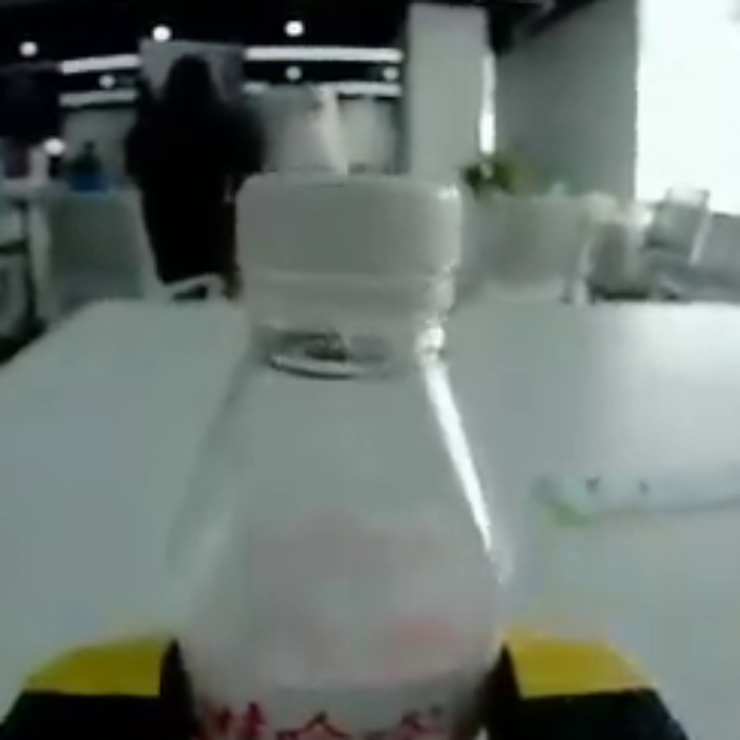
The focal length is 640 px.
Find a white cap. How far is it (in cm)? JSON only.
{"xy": [342, 252], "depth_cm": 8.2}
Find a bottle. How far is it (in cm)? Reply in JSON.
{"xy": [336, 548], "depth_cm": 8.4}
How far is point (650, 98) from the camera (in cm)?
371.0
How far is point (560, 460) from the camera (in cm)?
39.9
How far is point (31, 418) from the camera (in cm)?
46.3
